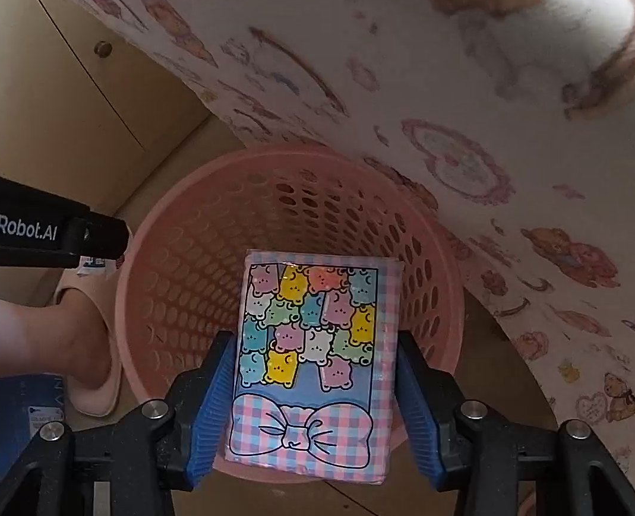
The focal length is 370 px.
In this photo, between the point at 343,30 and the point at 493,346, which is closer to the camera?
the point at 343,30

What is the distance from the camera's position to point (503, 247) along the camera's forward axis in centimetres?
12.3

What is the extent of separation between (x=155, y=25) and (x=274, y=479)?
0.249 metres

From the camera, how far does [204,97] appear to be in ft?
0.844

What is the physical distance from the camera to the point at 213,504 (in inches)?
14.93

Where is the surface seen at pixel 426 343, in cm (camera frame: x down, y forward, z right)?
(6.3, 25.7, 8.0)

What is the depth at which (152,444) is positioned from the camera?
6.1cm

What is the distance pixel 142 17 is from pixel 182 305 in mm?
258

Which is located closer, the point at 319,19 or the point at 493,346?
the point at 319,19

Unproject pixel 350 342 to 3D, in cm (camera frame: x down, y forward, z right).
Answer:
(2.5, 10.7, 1.0)

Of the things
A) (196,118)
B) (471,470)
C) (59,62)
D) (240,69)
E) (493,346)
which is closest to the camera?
(471,470)

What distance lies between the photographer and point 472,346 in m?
0.412

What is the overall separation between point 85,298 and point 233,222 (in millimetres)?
235

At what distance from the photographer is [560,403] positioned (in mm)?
213

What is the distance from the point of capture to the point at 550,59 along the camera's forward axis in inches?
1.54

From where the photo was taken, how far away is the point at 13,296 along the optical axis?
388 millimetres

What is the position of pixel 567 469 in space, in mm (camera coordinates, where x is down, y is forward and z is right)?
(41, 49, 48)

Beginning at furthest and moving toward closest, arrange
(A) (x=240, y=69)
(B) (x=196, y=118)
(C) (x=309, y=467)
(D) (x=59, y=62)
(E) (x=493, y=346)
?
(B) (x=196, y=118) > (E) (x=493, y=346) > (D) (x=59, y=62) > (A) (x=240, y=69) > (C) (x=309, y=467)

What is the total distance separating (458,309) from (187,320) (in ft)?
0.786

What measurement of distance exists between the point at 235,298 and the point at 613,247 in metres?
0.398

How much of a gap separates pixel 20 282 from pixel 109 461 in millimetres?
501

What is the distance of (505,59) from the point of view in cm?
4.4

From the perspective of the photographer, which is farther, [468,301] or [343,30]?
[468,301]
